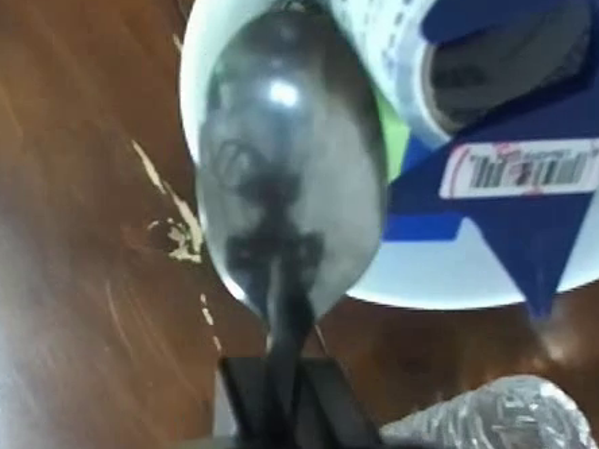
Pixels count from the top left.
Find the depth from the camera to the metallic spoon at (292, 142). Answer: 160 mm.
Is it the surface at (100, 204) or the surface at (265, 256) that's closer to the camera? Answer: The surface at (265, 256).
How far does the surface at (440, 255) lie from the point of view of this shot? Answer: 292 mm.
